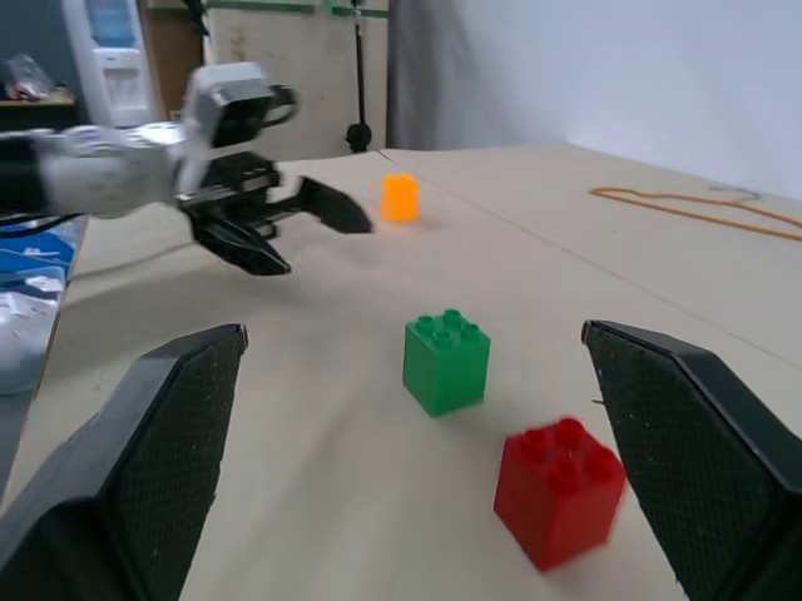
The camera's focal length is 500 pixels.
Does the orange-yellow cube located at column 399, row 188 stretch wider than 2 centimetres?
yes
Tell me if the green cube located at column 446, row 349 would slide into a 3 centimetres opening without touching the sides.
no
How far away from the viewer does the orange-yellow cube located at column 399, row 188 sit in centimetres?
About 49.1 centimetres.
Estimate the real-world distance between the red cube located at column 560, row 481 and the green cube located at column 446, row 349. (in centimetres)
That's roughly 8.7 centimetres.
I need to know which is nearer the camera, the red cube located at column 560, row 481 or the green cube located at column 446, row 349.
The red cube, by the look of it.
